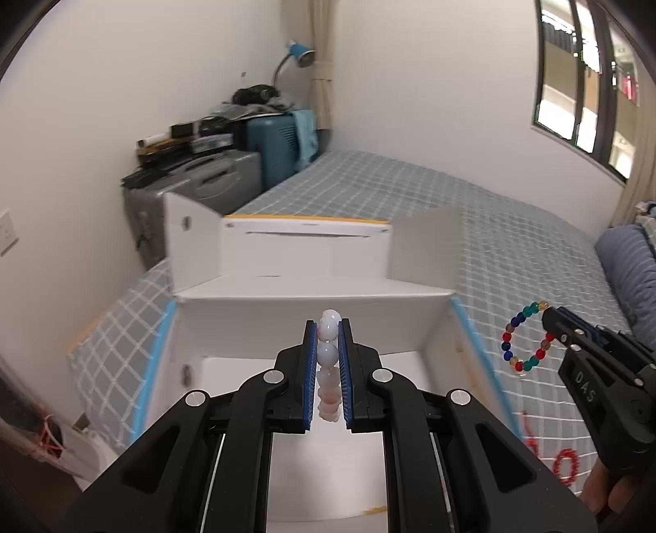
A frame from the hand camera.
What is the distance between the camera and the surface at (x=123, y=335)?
roughly 0.304 m

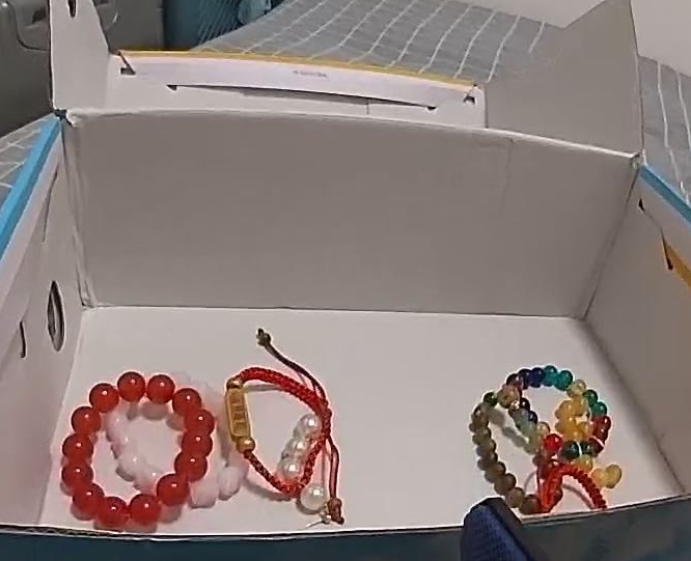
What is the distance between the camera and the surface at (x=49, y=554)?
roughly 0.116 m

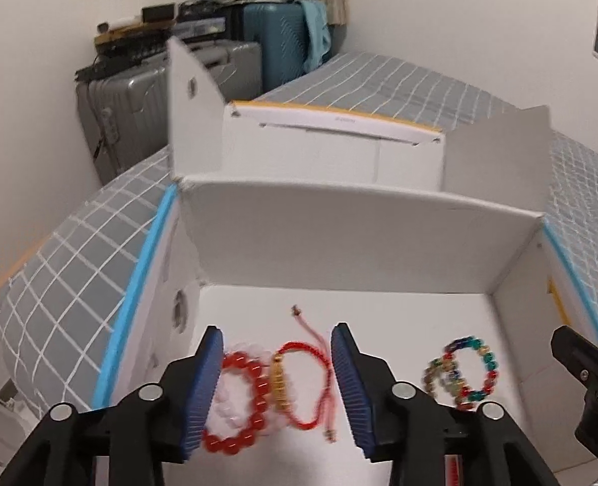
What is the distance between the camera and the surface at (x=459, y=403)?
roughly 0.220 m

